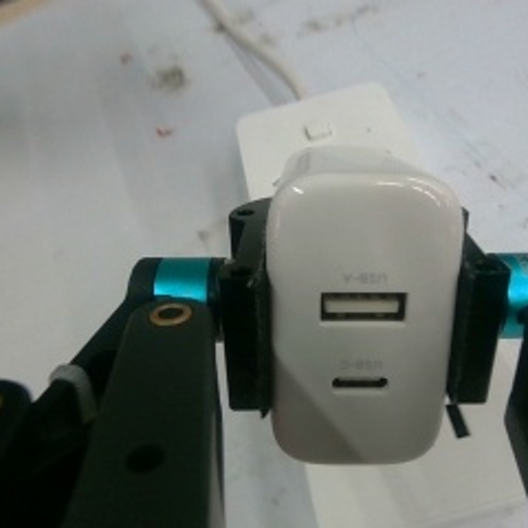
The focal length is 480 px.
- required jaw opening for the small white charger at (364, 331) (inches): 0.9
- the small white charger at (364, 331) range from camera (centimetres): 6.4
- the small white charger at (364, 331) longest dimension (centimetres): 4.2
